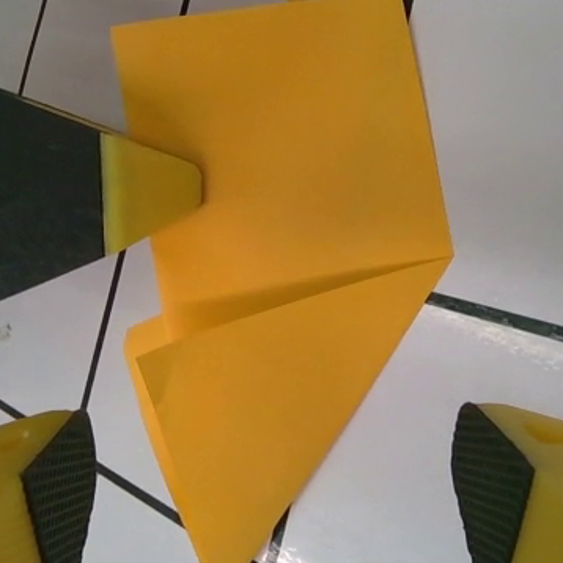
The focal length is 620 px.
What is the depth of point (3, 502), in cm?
6.5
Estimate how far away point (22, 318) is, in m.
0.287
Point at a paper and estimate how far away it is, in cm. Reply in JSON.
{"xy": [298, 275], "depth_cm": 20.1}
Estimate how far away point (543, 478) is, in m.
0.066
